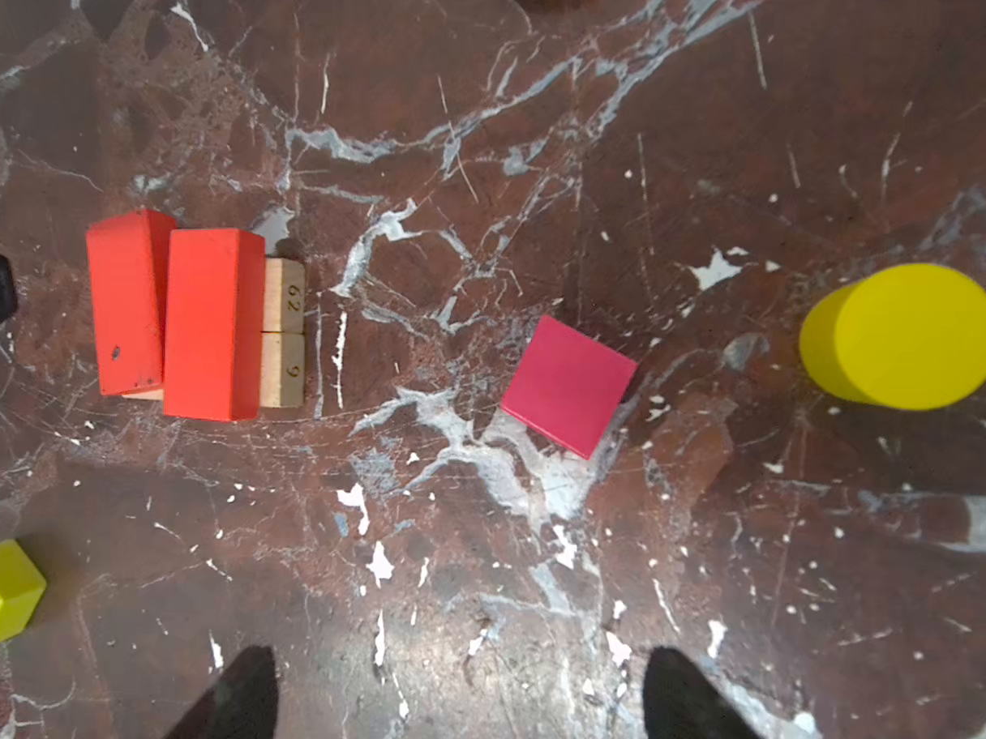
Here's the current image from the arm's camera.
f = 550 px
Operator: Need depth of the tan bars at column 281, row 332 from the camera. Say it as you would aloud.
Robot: twenty centimetres
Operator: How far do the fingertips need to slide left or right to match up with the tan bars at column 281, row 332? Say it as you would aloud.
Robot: six centimetres to the left
